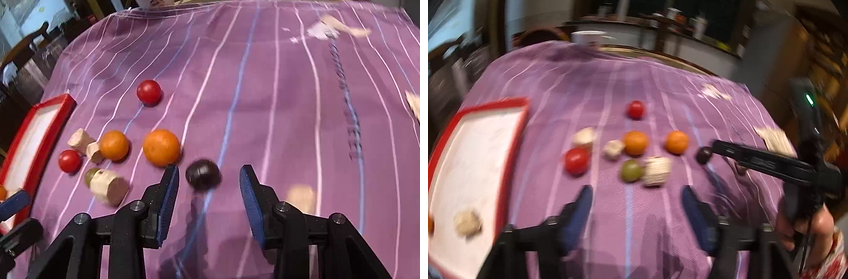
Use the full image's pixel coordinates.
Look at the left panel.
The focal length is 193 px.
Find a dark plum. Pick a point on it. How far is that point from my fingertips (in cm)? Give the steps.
Where the fingertips would meet: pixel (209, 172), depth ~ 12.9 cm
Dark plum: pixel (203, 174), depth ~ 14.7 cm
Ahead = object depth - fingertip depth = 14.7 - 12.9 = 1.8 cm
Right of the fingertips ~ -0.4 cm
Down from the fingertips ~ 0.7 cm
Total distance = sqrt(ahead**2 + right**2 + down**2) = sqrt(1.8**2 + (-0.4)**2 + 0.7**2) = 2.0 cm
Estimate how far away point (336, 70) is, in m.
0.193
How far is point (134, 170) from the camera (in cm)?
18.8
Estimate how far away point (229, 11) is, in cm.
37.0
